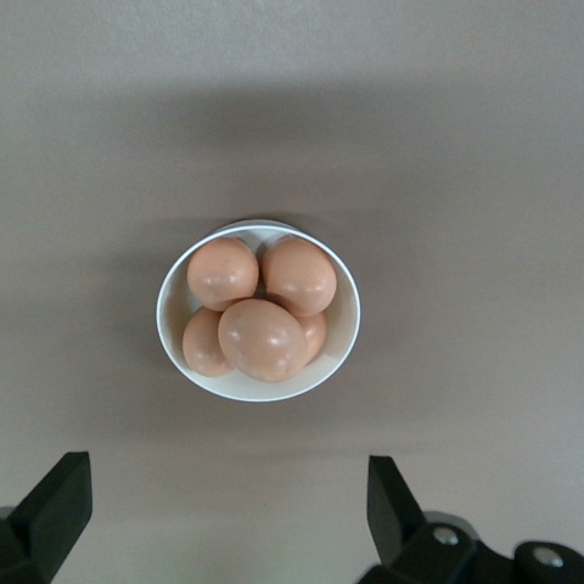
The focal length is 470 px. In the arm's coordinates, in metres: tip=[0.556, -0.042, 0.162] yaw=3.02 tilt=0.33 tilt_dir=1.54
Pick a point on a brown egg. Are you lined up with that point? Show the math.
Brown egg: at (263, 340)
Where the gripper would land: (236, 330)
Gap right in the picture ≈ 0.014 m
Gap up in the picture ≈ -0.004 m
Picture right, in the arm's axes = (cos(yaw), sin(yaw)) = (cos(3.02), sin(3.02)) = (-0.993, 0.121)
Picture up, in the arm's axes = (-sin(yaw), cos(yaw)) = (-0.121, -0.993)
Move = gap right · picture right + gap up · picture up = 0.014 · (-0.993, 0.121) + (-0.004) · (-0.121, -0.993) = (-0.013, 0.006) m
New position = tip + move = (0.556, -0.042) + (-0.013, 0.006) = (0.543, -0.036) m
Length of the move = √((-0.013)² + 0.006²) = 0.014 m
Lined up (within 0.02 m)? 0.014 < 0.02, so yes
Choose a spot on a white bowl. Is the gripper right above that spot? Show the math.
White bowl: at (177, 304)
Where the gripper would land: (236, 330)
Gap right in the picture ≈ -0.038 m
Gap up in the picture ≈ -0.006 m, after correcting for the viewing angle (in raw pixels, the point is above the landing spot)
Picture right, in the arm's axes = (cos(yaw), sin(yaw)) = (cos(3.02), sin(3.02)) = (-0.993, 0.121)
Picture up, in the arm's axes = (-sin(yaw), cos(yaw)) = (-0.121, -0.993)
Move = gap right · picture right + gap up · picture up = -0.038 · (-0.993, 0.121) + (-0.006) · (-0.121, -0.993) = (0.038, 0.001) m
New position = tip + move = (0.556, -0.042) + (0.038, 0.001) = (0.594, -0.041) m
Length of the move = √(0.038² + 0.001²) = 0.038 m
Lined up (within 0.02 m)? 0.038 ≥ 0.02, so no
